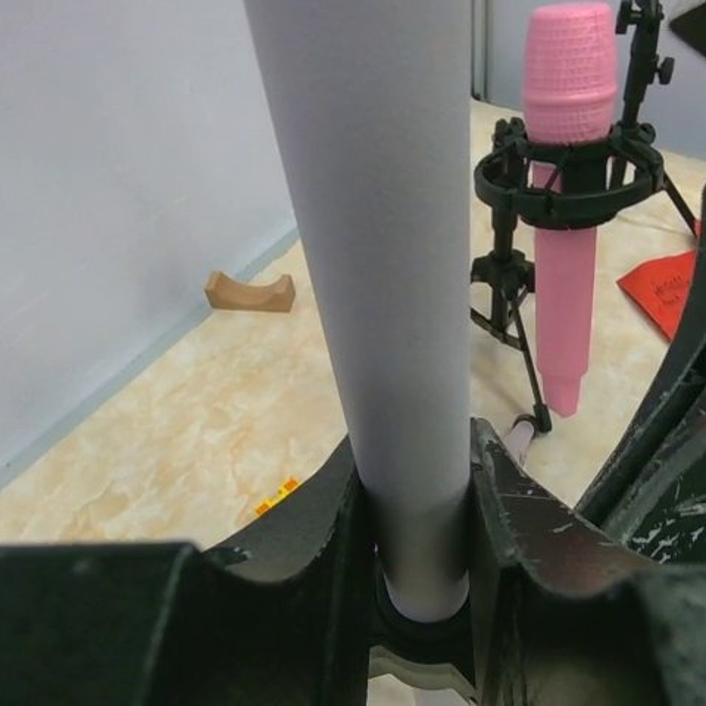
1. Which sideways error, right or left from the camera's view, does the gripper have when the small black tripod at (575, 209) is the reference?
left
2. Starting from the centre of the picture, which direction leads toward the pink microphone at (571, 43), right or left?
right
